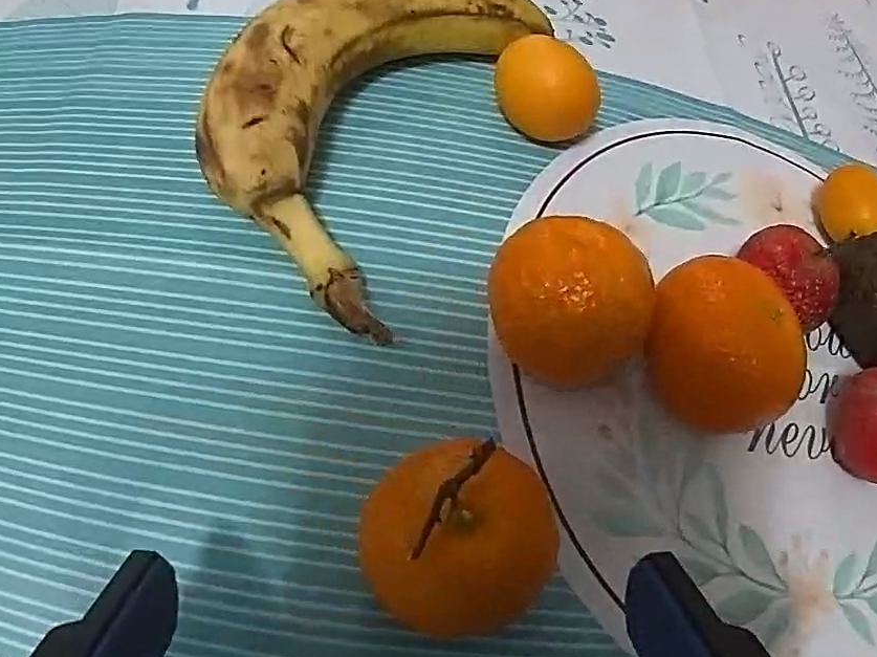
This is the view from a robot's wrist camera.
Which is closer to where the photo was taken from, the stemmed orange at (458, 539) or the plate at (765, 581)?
The stemmed orange is closest.
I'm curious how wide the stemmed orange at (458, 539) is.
Looks like 1.5 inches.
